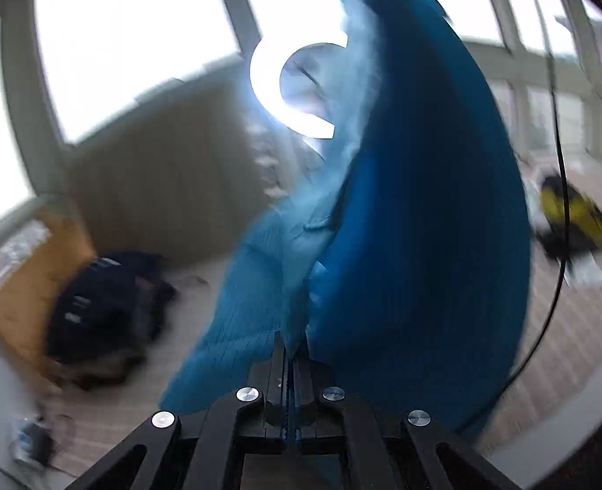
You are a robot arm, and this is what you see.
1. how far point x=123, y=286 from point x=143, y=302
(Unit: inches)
2.1 in
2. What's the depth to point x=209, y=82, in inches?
21.1 in
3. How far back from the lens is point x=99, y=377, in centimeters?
37.6 cm
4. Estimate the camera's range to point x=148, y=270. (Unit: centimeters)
48.3 cm
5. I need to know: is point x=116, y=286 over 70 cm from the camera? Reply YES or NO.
NO
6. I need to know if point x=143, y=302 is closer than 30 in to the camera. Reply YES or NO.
YES
